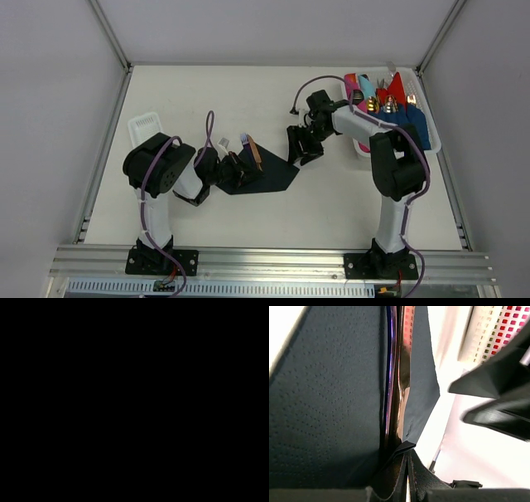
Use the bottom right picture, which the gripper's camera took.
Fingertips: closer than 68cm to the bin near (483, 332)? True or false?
true
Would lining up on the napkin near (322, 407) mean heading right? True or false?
false
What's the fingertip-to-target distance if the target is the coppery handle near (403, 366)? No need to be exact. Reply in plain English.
The coppery handle near (403, 366) is located 6cm from the end effector's fingertips.
